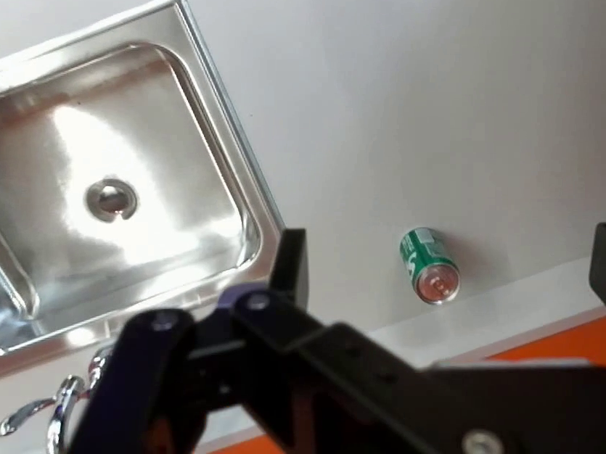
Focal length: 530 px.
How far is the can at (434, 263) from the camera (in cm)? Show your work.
Physical span ≈ 5.1 cm
Edge pixels: (408, 273), (450, 258)
Apparent span = √((450 - 408)² + (273 - 258)²) = 45 px
Depth = focal length · physical span / apparent span = 530 · 5.1 / 45 = 60.1 cm
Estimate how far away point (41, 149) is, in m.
0.72
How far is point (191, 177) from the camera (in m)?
0.75
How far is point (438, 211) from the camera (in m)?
0.69
